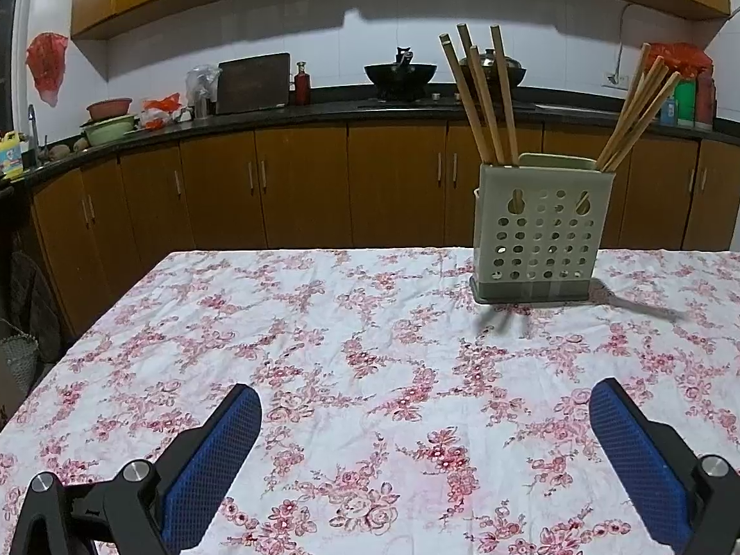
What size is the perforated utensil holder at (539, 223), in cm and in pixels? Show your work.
Real size ≈ 15.7 cm
Opposite edges: (539, 301), (546, 154)
Size in the image = √((546 − 539)² + (301 − 154)²) = 147 px
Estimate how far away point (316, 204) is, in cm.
154.6
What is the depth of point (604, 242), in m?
1.657
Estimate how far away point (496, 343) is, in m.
0.343
